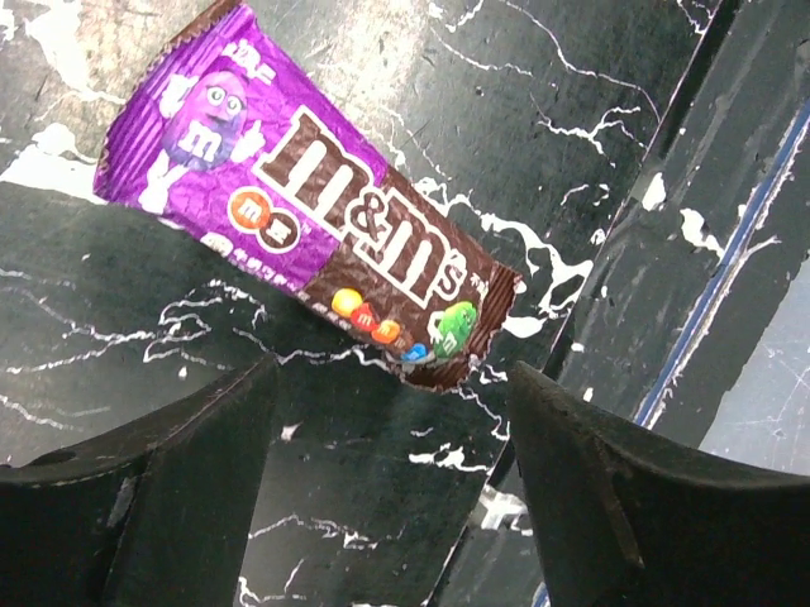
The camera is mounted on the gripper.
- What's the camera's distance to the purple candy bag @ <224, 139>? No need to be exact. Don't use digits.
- One hundred twenty-three millimetres.
